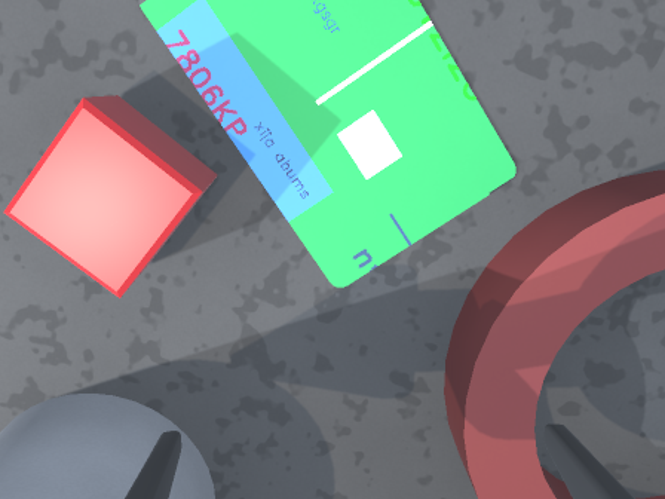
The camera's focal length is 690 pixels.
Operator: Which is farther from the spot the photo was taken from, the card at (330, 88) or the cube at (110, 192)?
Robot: The card
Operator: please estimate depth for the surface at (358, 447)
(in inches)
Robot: 7.5 inches
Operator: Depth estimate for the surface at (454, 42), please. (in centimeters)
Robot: 16.7 centimeters
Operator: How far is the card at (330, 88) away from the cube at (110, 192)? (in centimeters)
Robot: 5.9 centimeters
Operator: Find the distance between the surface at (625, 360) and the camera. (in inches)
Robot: 7.4 inches
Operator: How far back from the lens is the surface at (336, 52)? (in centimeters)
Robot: 16.6 centimeters
